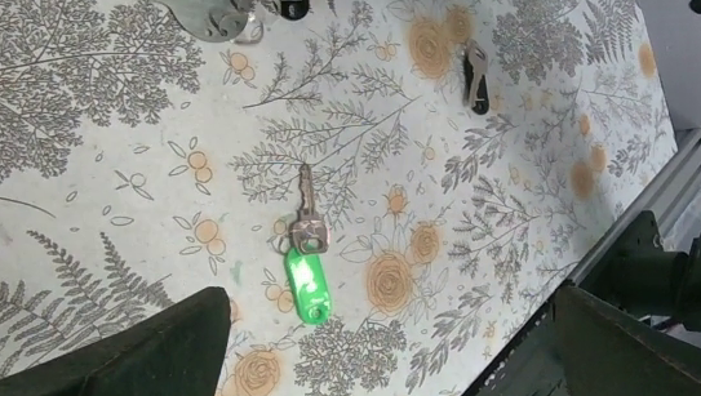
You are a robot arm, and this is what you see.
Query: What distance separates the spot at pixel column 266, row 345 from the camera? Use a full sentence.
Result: The spot at pixel column 266, row 345 is at a depth of 309 millimetres.
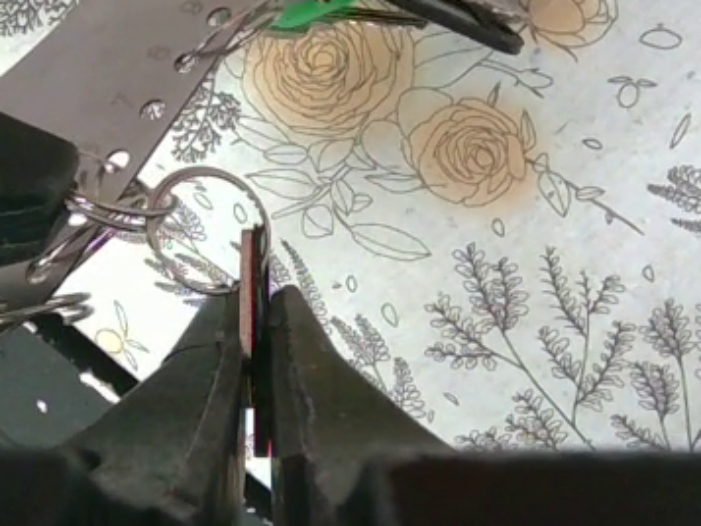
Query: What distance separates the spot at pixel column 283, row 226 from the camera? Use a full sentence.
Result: The spot at pixel column 283, row 226 is at a depth of 221 millimetres.
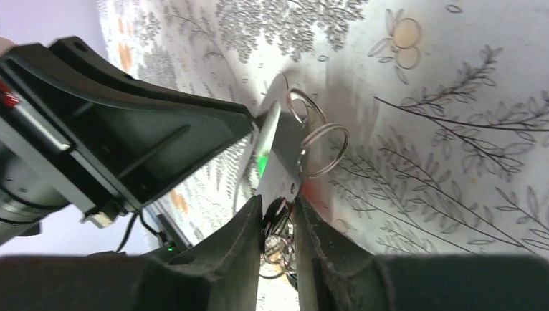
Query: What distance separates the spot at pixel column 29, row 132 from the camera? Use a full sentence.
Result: The spot at pixel column 29, row 132 is at a depth of 157 millimetres.
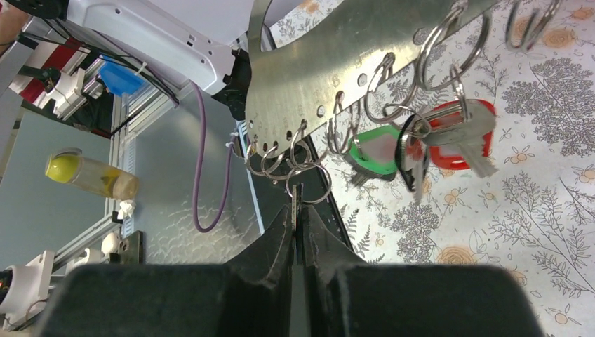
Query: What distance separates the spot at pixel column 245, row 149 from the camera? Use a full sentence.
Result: The spot at pixel column 245, row 149 is at a depth of 595 millimetres.
